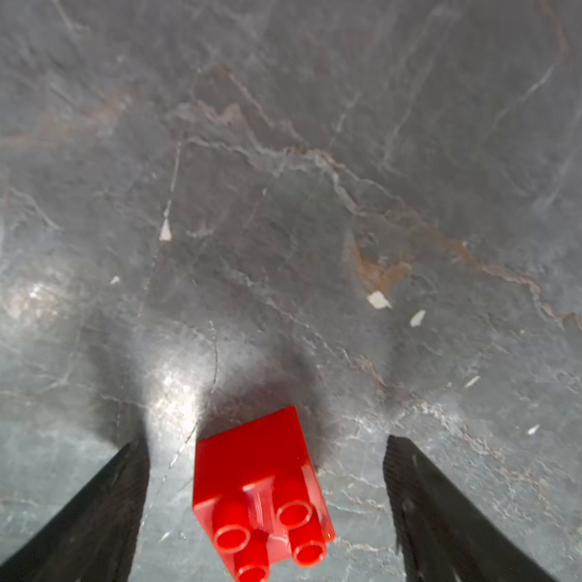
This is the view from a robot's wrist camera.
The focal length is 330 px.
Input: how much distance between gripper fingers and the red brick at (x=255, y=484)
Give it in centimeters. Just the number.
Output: 1.6
